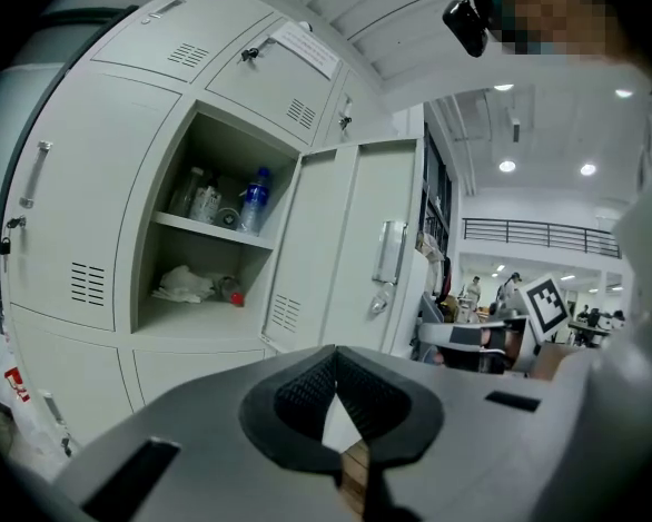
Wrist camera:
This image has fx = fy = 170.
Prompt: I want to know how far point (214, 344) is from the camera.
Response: 27.0 centimeters.

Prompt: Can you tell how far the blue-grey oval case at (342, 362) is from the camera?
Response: There isn't a blue-grey oval case in this view.

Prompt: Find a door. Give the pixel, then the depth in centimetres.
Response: (351, 240), 26.5 centimeters

